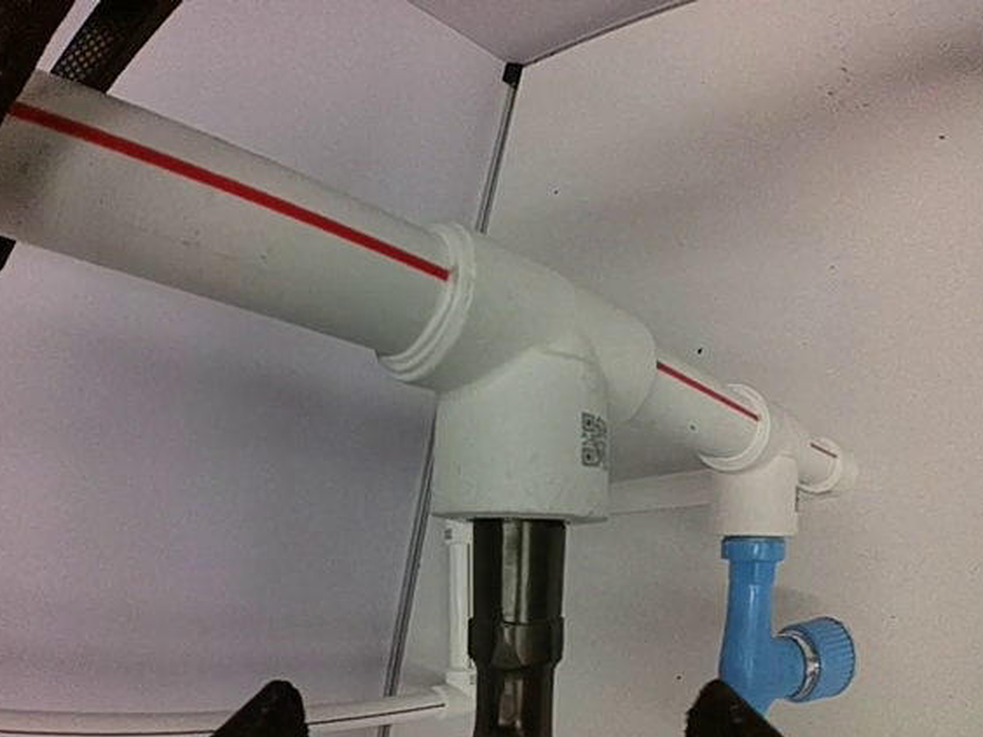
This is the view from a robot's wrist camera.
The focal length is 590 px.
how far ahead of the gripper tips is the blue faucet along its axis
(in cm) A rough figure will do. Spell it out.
Eight centimetres.
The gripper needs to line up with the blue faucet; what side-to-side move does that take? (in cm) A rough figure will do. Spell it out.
Right by twelve centimetres.
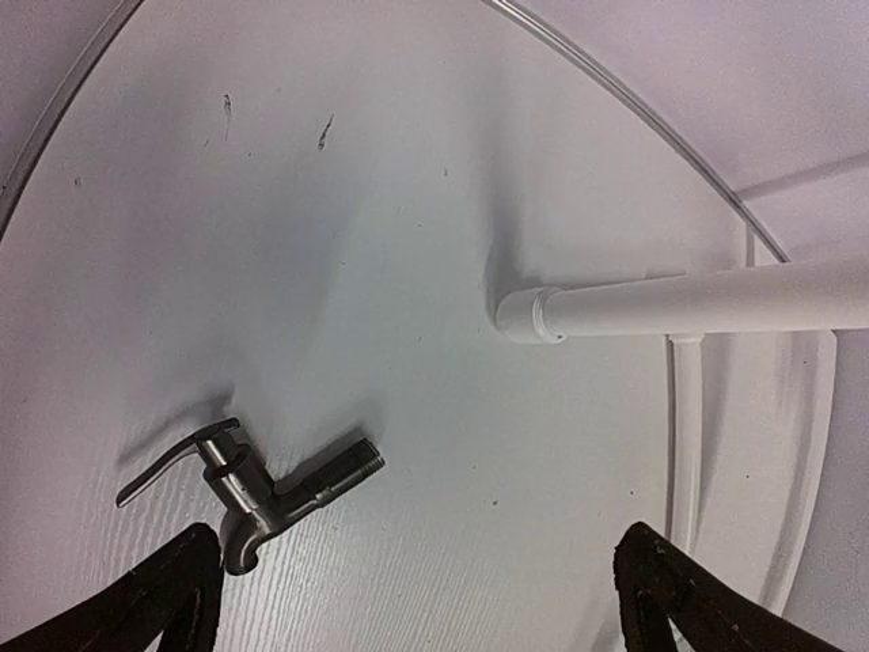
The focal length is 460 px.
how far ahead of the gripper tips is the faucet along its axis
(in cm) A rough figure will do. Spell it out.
Nine centimetres.
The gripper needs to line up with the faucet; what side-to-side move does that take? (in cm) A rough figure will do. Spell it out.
Left by nine centimetres.
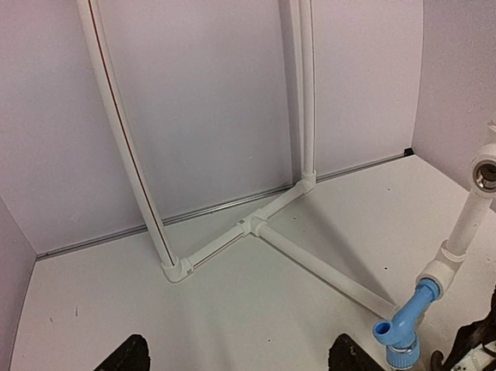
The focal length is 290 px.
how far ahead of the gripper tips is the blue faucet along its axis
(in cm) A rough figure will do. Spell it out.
Nine centimetres.
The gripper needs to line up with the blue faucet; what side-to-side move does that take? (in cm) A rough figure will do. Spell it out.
Right by fourteen centimetres.
